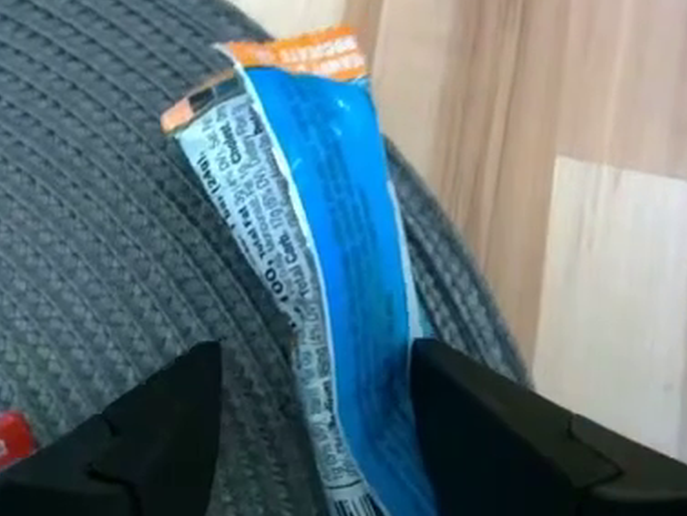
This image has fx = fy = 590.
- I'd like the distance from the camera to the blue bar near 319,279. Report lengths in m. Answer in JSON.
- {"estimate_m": 0.096}
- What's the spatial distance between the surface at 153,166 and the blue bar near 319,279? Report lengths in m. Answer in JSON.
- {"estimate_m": 0.047}
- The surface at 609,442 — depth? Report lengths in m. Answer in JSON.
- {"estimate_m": 0.071}
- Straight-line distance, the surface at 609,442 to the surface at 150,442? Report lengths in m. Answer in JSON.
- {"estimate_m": 0.053}
